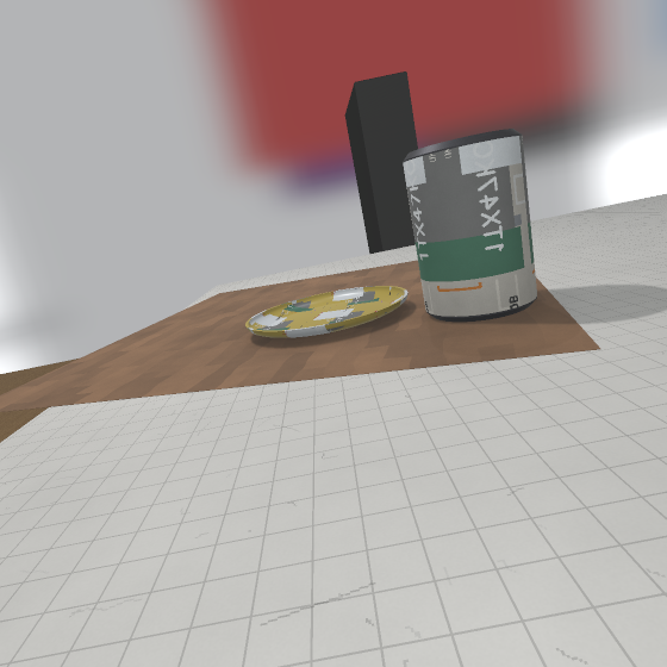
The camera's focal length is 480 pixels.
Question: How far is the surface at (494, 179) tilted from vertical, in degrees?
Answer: 0°

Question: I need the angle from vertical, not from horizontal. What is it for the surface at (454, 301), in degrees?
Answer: 0°

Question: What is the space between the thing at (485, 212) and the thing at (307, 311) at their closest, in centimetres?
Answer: 1.8 centimeters

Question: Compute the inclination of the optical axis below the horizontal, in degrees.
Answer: 14°

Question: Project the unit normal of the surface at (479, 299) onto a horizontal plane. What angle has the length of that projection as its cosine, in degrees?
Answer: 0°

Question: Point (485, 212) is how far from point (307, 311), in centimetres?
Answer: 19.2 centimeters

